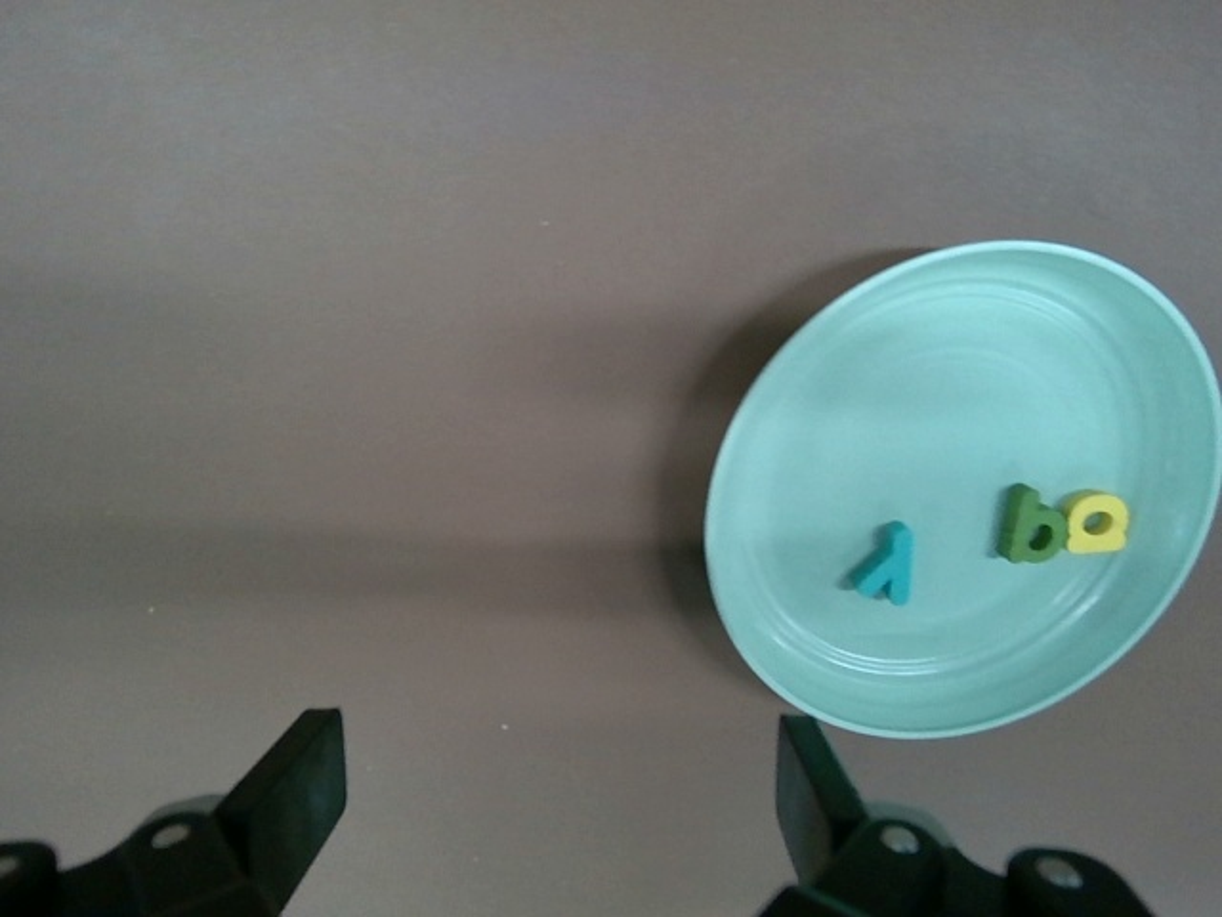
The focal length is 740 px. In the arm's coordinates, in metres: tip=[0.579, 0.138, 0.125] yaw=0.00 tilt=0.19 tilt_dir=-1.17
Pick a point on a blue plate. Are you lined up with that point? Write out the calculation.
Blue plate: at (986, 367)
Going straight down, the gripper lands at: (559, 520)
Gap right in the picture ≈ 0.163 m
Gap up in the picture ≈ 0.056 m
Picture right, in the arm's axes = (cos(yaw), sin(yaw)) = (cos(0.00), sin(0.00)) = (1.000, 0.000)
Picture up, in the arm's axes = (-sin(yaw), cos(yaw)) = (0.000, 1.000)
Move = gap right · picture right + gap up · picture up = 0.163 · (1.000, 0.000) + 0.056 · (0.000, 1.000) = (0.163, 0.056) m
Target = tip + move = (0.579, 0.138) + (0.163, 0.056) = (0.742, 0.194) m
Distance to move = √(0.163² + 0.056²) = 0.172 m
Lined up (within 0.02 m)? 0.172 ≥ 0.02, so no
